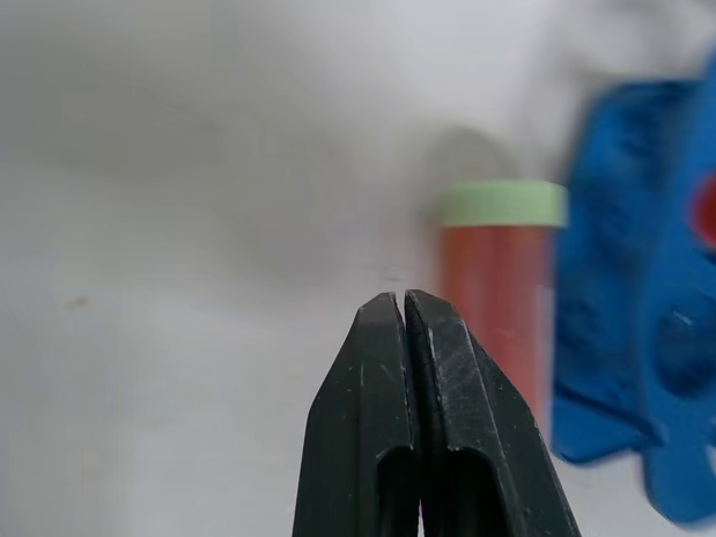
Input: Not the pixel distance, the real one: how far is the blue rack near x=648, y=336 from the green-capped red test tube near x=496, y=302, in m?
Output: Estimated: 0.037 m.
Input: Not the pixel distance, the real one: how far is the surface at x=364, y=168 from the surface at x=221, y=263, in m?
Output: Estimated: 0.046 m.
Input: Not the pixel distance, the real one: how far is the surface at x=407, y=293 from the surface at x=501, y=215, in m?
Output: Estimated: 0.047 m.
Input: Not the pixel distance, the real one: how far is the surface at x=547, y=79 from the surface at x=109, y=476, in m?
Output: Estimated: 0.167 m.
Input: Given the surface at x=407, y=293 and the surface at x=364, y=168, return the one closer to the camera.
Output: the surface at x=407, y=293
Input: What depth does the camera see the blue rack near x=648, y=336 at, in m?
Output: Close to 0.112 m.
